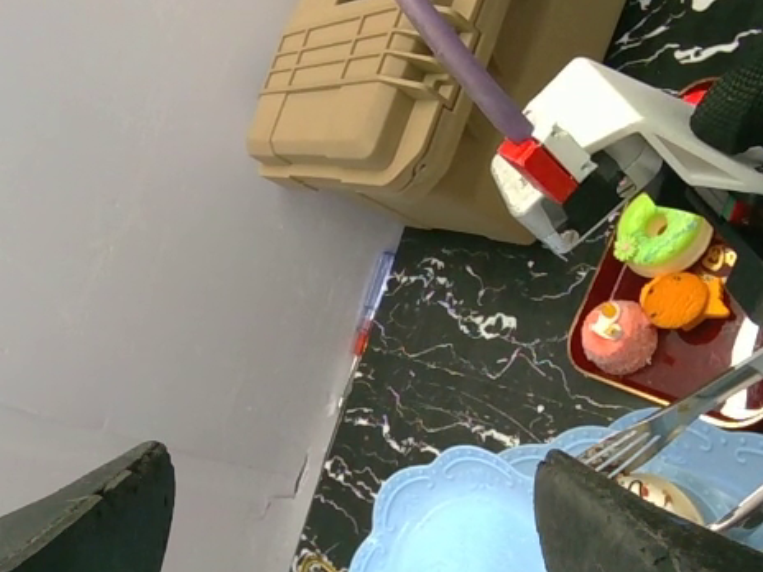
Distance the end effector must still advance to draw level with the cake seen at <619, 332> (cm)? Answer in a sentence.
The cake seen at <619, 332> is 26.8 cm ahead.

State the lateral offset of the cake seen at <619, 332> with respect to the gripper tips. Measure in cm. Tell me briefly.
18.8 cm right or so.

